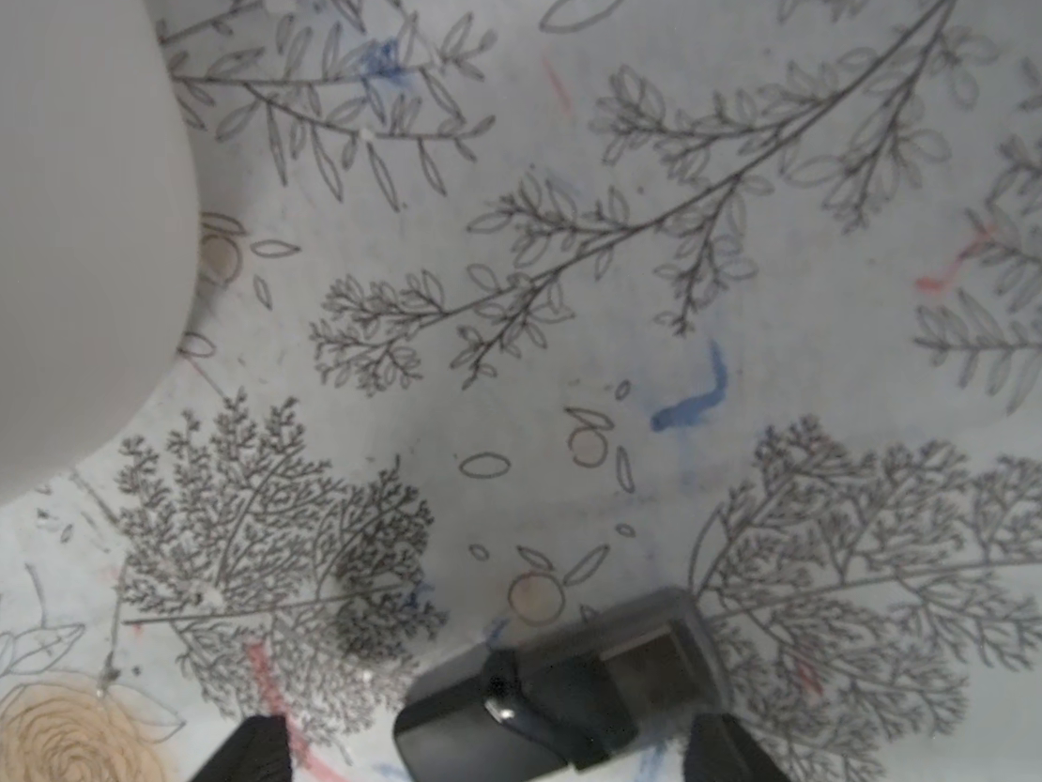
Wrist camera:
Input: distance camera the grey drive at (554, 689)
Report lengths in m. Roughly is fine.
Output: 0.10
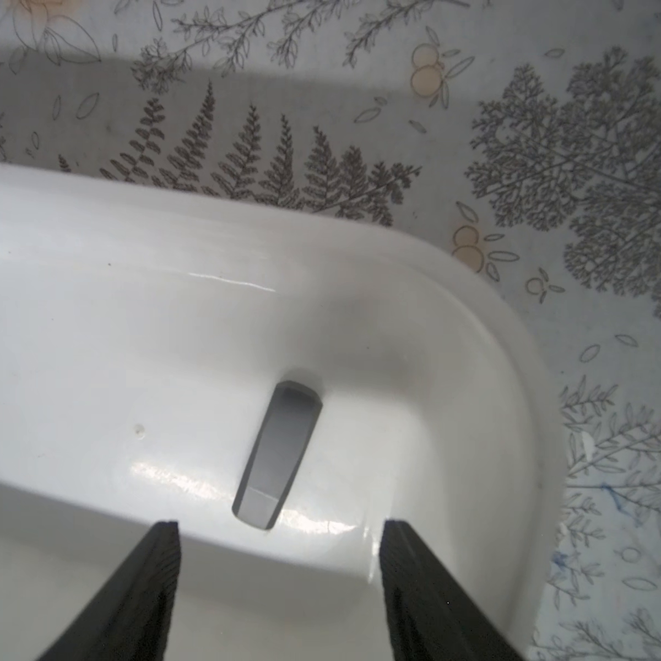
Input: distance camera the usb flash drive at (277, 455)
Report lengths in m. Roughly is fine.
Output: 0.14
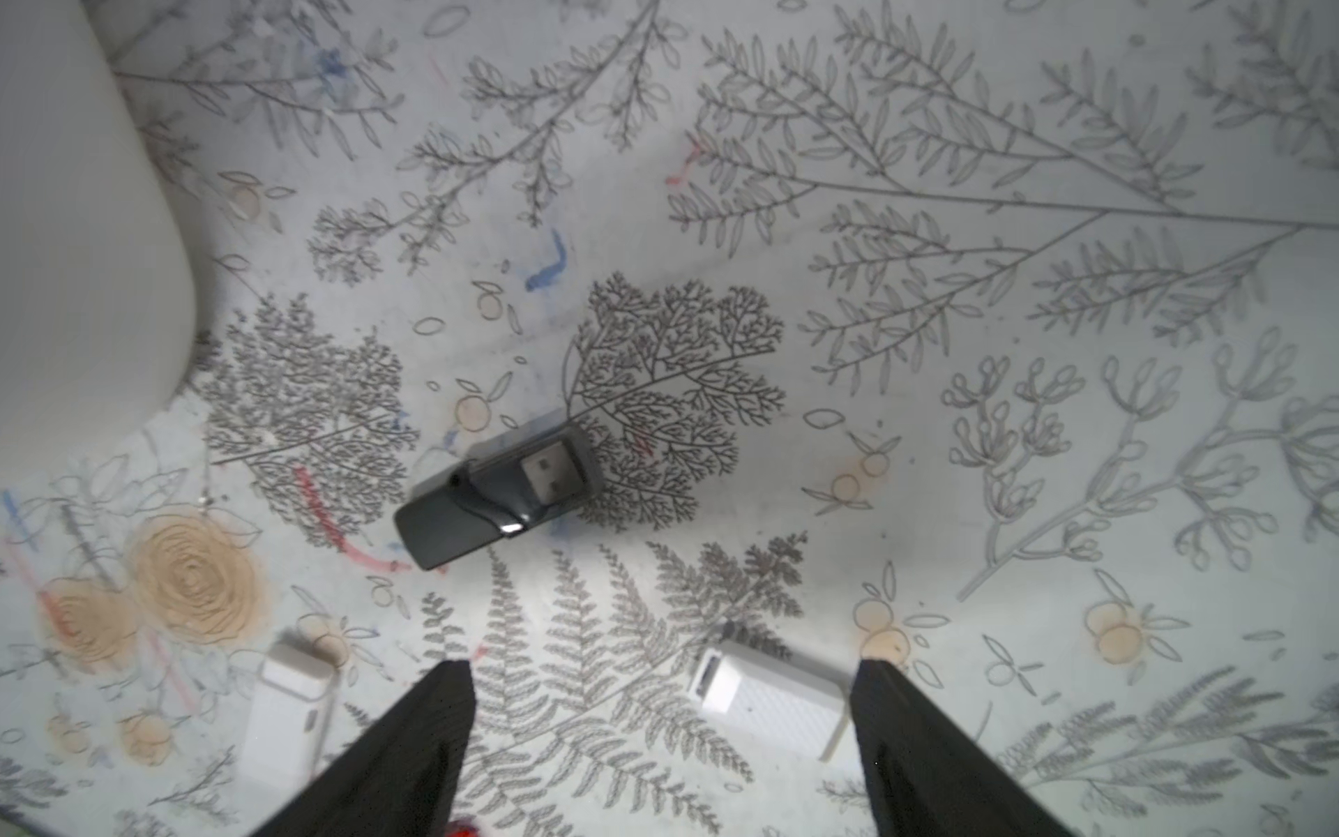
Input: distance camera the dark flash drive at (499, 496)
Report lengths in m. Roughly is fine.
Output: 0.11
